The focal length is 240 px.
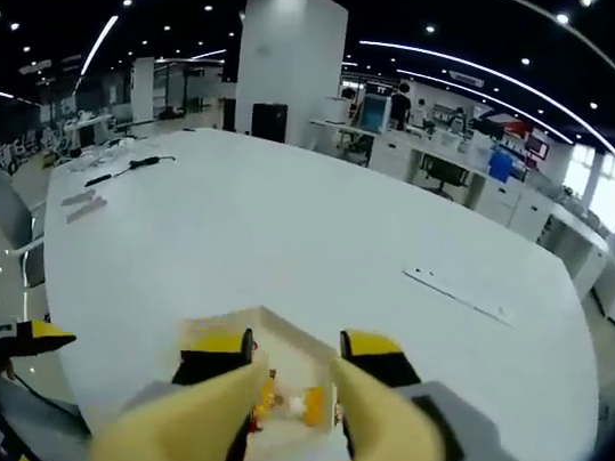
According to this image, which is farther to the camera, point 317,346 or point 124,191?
point 124,191

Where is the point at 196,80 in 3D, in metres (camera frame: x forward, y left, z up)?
(4.771, 2.764, 3.811)

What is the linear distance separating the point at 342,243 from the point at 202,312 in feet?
1.061

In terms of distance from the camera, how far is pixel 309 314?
1.156 feet

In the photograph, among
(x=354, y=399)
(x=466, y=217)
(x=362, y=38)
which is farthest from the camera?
(x=362, y=38)

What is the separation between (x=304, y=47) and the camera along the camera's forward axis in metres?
2.218

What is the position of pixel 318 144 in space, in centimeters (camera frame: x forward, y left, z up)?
(312.8, -16.1, 116.8)

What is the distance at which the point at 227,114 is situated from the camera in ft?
10.288

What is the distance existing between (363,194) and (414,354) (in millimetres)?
568

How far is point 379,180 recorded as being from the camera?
0.932 m

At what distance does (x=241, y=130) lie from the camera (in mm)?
3043

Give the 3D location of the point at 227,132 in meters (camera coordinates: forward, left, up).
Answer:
(1.433, 0.521, 0.643)

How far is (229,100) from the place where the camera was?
3041mm

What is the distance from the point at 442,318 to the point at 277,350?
28.9cm

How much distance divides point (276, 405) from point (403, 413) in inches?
8.54

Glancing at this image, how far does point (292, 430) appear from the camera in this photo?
0.636ft

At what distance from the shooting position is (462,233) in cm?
65.0

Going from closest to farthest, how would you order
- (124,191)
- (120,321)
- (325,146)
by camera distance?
(120,321) < (124,191) < (325,146)

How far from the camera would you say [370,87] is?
420.3 cm

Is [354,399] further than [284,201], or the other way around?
[284,201]

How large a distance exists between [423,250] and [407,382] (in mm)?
536

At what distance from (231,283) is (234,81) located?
3376 mm

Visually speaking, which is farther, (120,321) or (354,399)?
(120,321)
